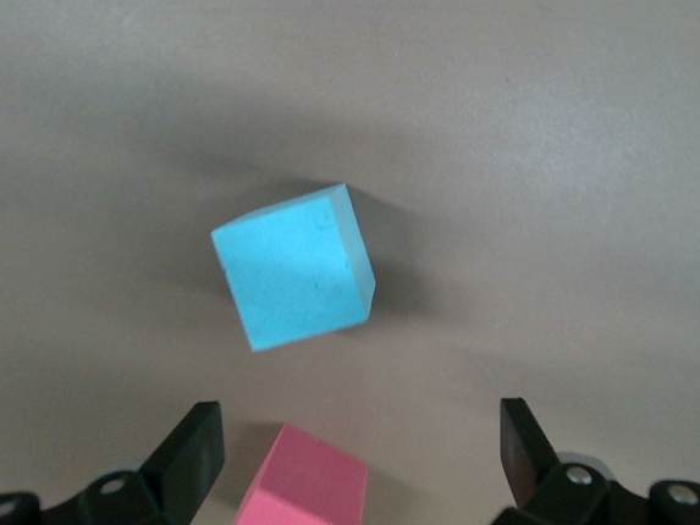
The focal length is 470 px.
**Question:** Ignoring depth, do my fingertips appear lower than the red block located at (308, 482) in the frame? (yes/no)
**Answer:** No.

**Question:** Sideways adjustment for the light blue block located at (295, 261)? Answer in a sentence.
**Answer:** That's 0.032 m to the left.

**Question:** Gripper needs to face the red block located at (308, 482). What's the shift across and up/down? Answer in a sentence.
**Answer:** Adjust 0.036 m to the left and 0.091 m down.

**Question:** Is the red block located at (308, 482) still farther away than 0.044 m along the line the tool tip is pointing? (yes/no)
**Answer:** Yes

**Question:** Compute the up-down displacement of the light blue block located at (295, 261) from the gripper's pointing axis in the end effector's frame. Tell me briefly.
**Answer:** Target offset 0.042 m up.

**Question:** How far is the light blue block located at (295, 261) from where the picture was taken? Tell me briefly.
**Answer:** Approximately 0.209 m.

